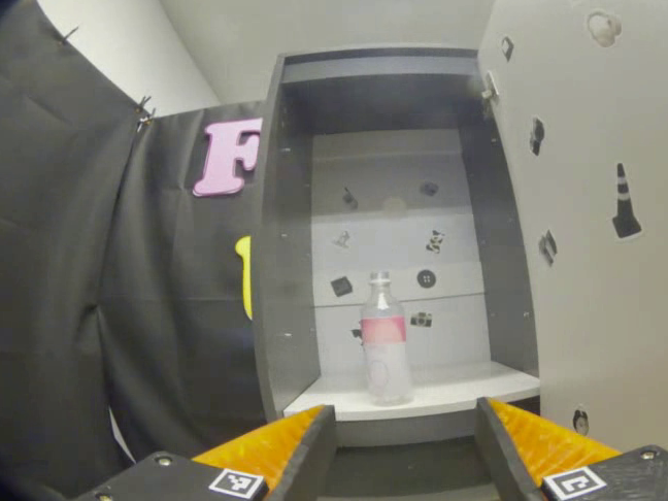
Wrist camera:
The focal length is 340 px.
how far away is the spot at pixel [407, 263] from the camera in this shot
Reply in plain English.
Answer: Maybe 71.0 centimetres.
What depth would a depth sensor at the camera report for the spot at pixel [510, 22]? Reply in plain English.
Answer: Somewhere near 31.0 centimetres.
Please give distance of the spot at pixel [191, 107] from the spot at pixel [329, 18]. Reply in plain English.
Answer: Around 129.4 centimetres, point to point.
